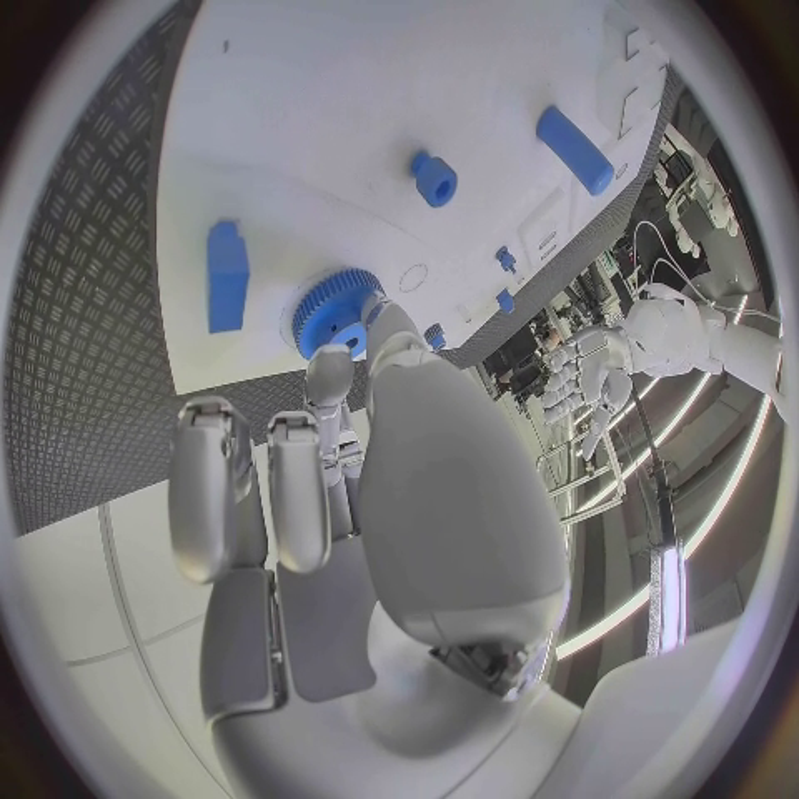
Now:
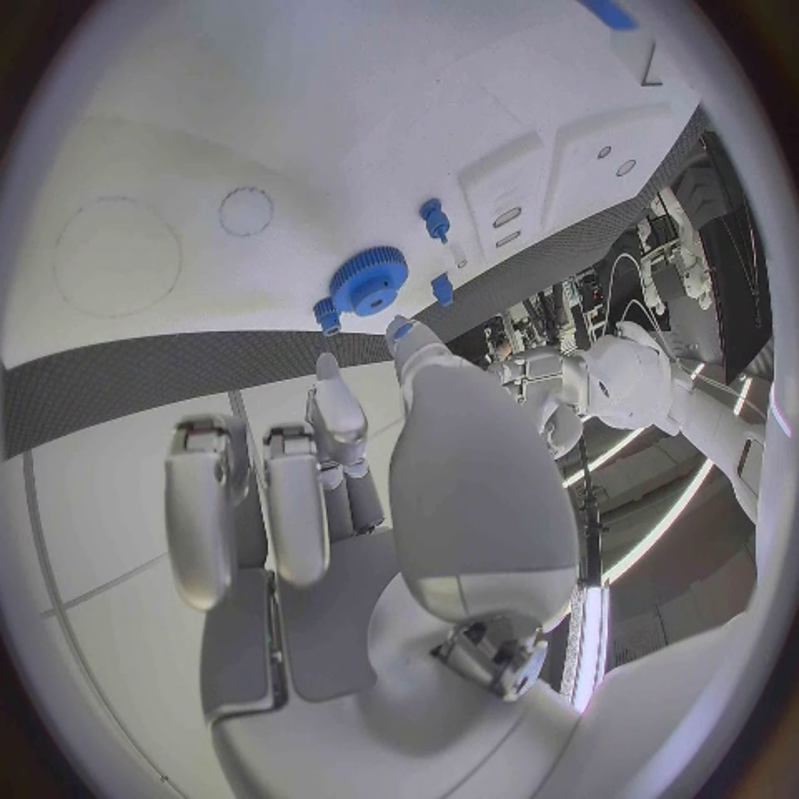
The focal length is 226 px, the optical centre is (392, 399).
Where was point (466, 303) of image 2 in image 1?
[521, 308]
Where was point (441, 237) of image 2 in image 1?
[511, 269]
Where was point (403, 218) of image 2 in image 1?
[481, 263]
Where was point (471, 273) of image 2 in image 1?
[524, 283]
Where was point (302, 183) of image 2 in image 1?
[442, 258]
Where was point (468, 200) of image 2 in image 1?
[523, 241]
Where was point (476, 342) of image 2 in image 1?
[526, 339]
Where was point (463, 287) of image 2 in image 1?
[517, 294]
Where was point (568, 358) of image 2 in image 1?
[611, 330]
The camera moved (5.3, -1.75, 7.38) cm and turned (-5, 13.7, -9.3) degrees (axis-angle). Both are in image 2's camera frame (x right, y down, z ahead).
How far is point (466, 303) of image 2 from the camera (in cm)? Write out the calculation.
Same point in image 1: (521, 308)
Lens distortion: too large to triangulate
Estimated depth: about 36.1 cm
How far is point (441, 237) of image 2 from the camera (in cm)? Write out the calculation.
Same point in image 1: (511, 269)
Lens distortion: too large to triangulate
Estimated depth: about 12.3 cm
